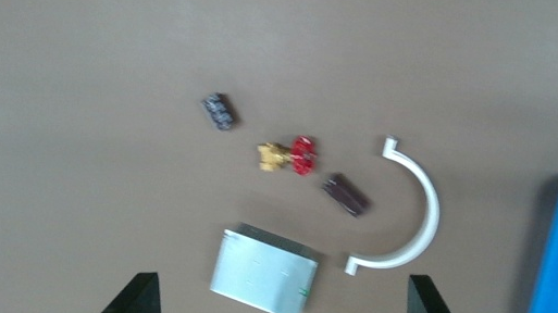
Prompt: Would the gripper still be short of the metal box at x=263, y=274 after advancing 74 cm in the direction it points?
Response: No

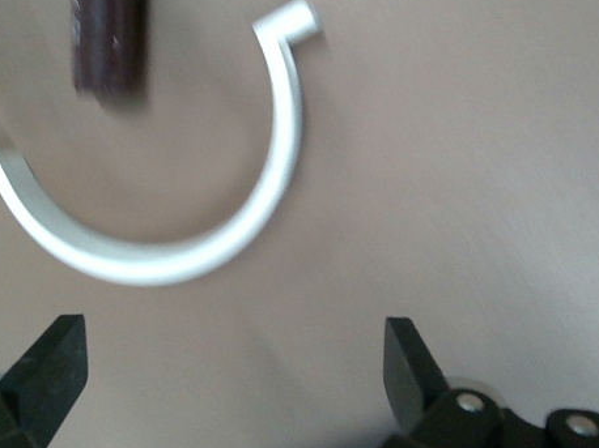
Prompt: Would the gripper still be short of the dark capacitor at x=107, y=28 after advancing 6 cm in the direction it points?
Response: Yes

